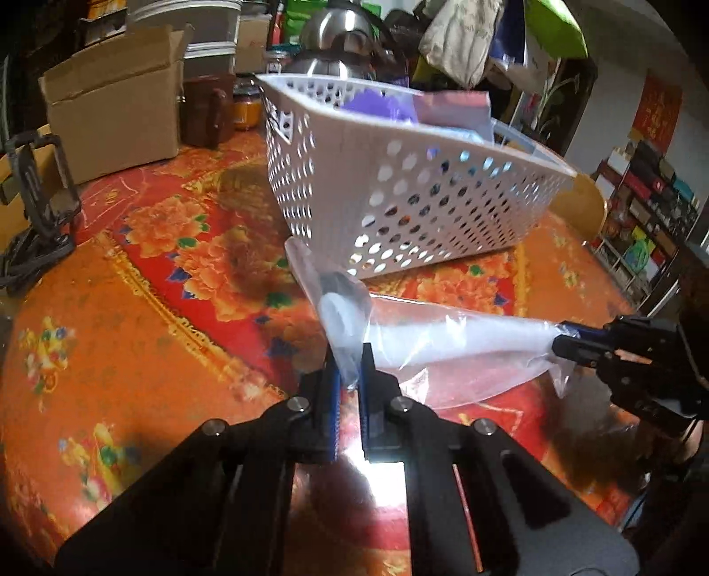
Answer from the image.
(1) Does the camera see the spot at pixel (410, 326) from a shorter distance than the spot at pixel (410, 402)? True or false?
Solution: False.
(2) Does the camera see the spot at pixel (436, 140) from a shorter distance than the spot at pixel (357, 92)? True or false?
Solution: True.
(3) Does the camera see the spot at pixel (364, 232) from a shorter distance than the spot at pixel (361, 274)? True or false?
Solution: True.
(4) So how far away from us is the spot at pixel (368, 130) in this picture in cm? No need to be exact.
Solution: Around 10 cm.
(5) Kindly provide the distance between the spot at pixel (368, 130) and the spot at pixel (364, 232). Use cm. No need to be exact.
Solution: Around 6 cm, point to point.
